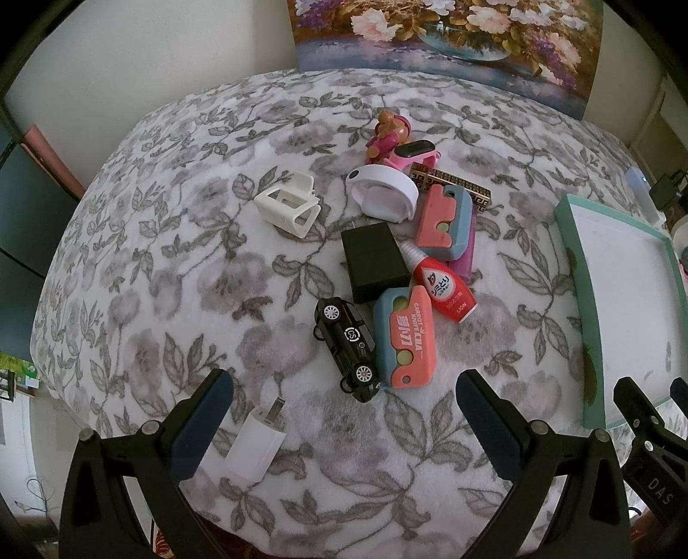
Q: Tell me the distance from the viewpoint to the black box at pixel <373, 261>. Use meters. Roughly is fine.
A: It's 0.19 meters away.
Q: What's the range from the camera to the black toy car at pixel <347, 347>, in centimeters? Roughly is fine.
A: Close to 17 centimeters.
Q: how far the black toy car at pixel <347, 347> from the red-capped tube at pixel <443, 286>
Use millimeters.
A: 83 millimeters
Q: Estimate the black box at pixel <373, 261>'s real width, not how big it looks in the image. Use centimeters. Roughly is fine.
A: 4 centimeters, roughly.
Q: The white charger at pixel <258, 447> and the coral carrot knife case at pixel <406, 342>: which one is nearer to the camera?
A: The white charger is in front.
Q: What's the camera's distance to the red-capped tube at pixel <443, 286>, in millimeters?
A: About 184 millimeters.
